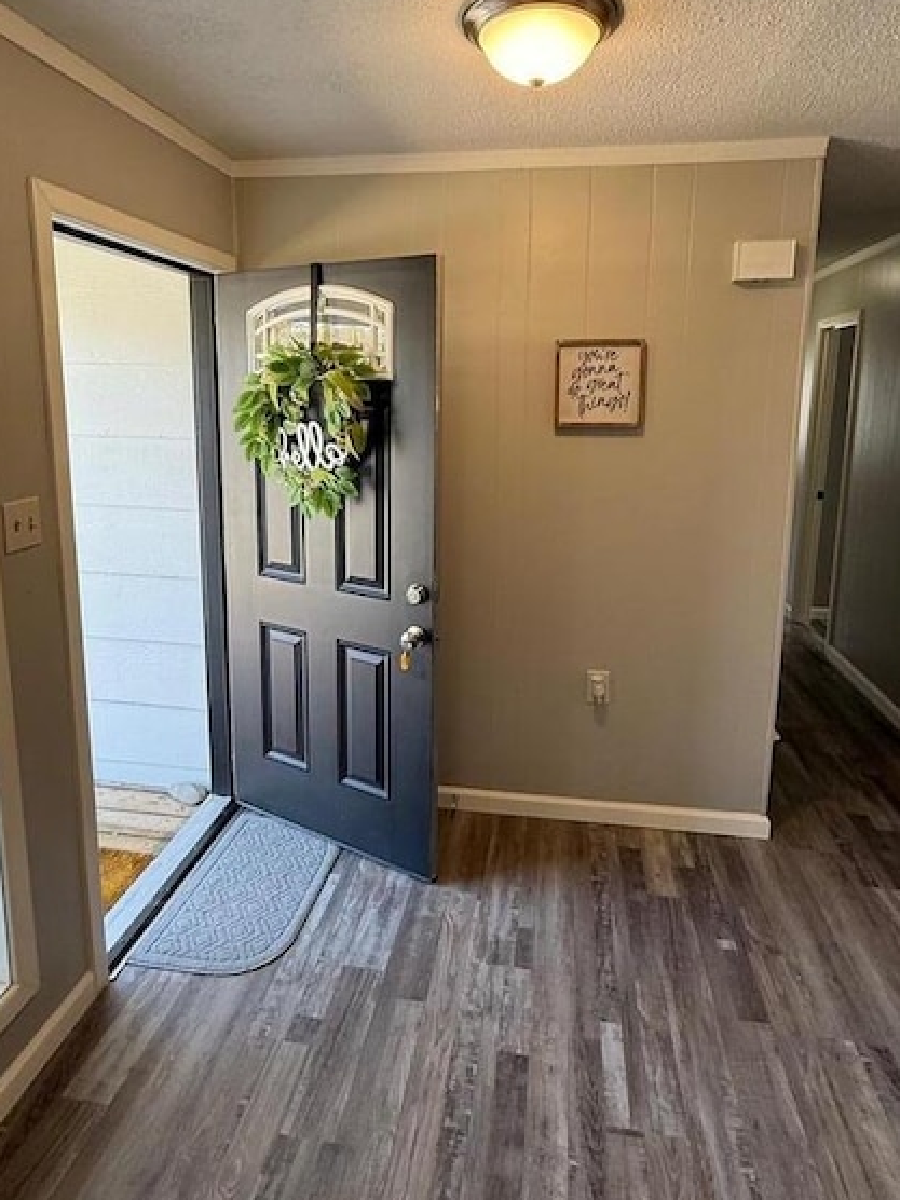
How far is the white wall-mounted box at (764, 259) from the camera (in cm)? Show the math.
Edge pixels: (731, 262), (797, 262)
True span ≈ 21.1 cm
Apparent span = 797 - 731 = 66 px
Focal length ≈ 740 px
Distance = focal length × true span / apparent span = 740 × 21.1 / 66 = 236.6 cm
